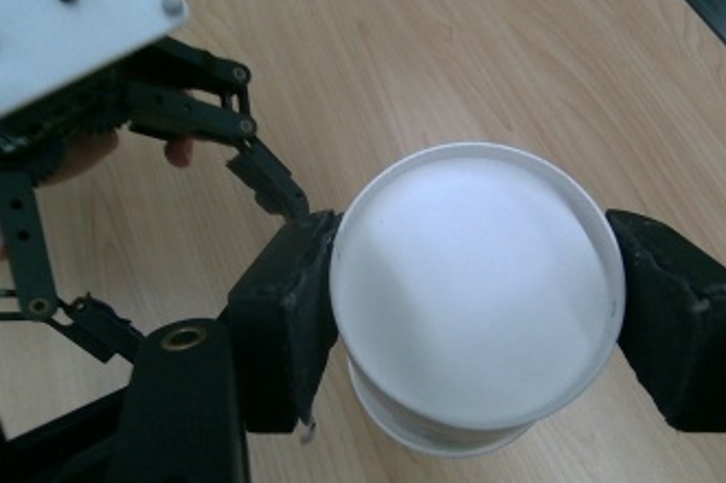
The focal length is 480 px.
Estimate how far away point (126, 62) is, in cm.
17.8
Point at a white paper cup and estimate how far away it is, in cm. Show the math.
Location: (479, 288)
Endpoints: (341, 331), (619, 257)
Apparent size = sqrt((619 - 341)^2 + (331 - 257)^2) = 288 px
Physical size: about 5.2 cm
Distance = focal length * physical size / apparent size = 480 * 5.2 / 288 = 8.7 cm
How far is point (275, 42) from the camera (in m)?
0.374
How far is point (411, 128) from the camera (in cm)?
34.4
